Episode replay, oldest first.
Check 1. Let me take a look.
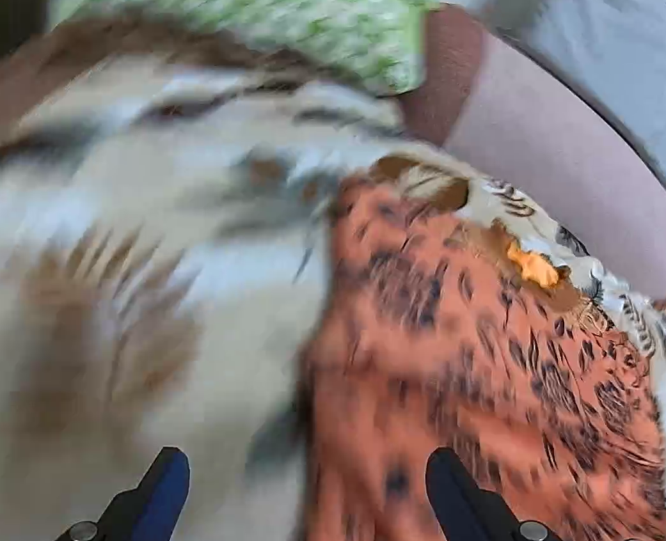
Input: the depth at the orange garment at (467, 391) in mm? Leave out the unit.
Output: 244
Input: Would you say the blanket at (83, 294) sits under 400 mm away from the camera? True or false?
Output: True
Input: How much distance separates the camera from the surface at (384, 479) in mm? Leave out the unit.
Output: 171
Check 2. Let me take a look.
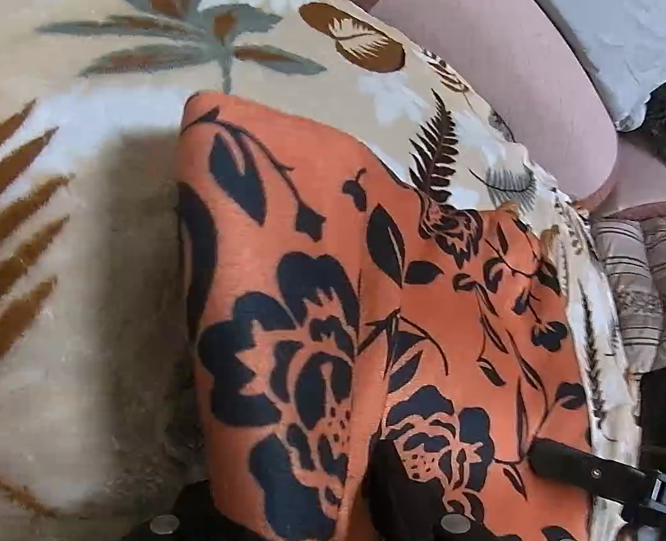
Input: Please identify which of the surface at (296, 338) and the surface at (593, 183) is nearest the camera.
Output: surface at (296, 338)
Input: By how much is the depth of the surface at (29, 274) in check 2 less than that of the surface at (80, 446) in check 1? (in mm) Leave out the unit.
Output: 53
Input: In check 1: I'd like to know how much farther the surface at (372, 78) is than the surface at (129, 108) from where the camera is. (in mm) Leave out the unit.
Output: 135
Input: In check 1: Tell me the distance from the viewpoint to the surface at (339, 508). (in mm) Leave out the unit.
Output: 158
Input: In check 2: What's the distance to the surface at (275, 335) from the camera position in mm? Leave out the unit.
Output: 77
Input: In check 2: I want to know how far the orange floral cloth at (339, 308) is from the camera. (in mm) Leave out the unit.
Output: 94
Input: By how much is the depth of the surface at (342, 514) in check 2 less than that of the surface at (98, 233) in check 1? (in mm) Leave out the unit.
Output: 146
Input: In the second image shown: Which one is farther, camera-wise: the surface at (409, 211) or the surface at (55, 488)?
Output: surface at (409, 211)
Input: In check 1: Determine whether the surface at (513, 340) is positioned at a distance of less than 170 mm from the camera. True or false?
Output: False
